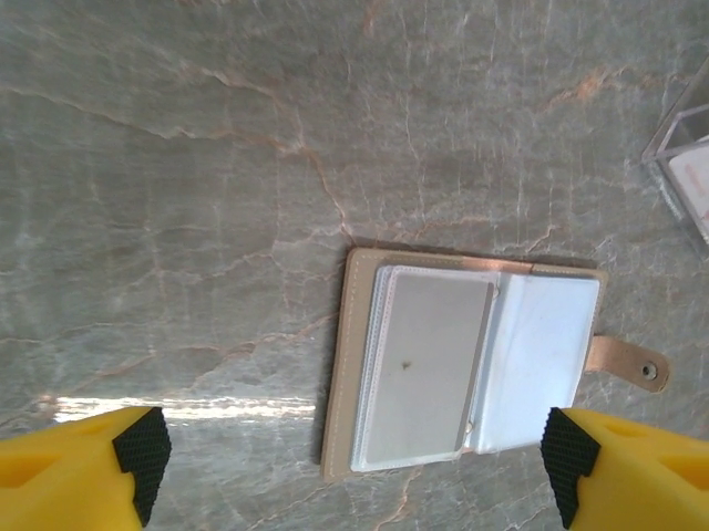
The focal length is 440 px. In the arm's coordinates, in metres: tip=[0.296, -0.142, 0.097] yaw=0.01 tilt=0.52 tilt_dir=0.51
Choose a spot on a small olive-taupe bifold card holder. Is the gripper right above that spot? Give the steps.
Small olive-taupe bifold card holder: at (461, 349)
Spot straight below the gripper: (256, 315)
Gap right in the image ~ 0.091 m
Gap up in the image ~ -0.028 m
Image right, in the arm's axes = (cos(yaw), sin(yaw)) = (cos(0.01), sin(0.01)) = (1.000, 0.010)
Image up, in the arm's axes = (-sin(yaw), cos(yaw)) = (-0.010, 1.000)
Move = gap right * image right + gap up * image up = 0.091 * (1.000, 0.010) + (-0.028) * (-0.010, 1.000) = (0.091, -0.027) m
Goal = tip + move = (0.296, -0.142) + (0.091, -0.027) = (0.387, -0.169) m
Length of the move = sqrt(0.091**2 + (-0.027)**2) = 0.095 m
Lined up (within 0.02 m)? 0.095 >= 0.02, so no
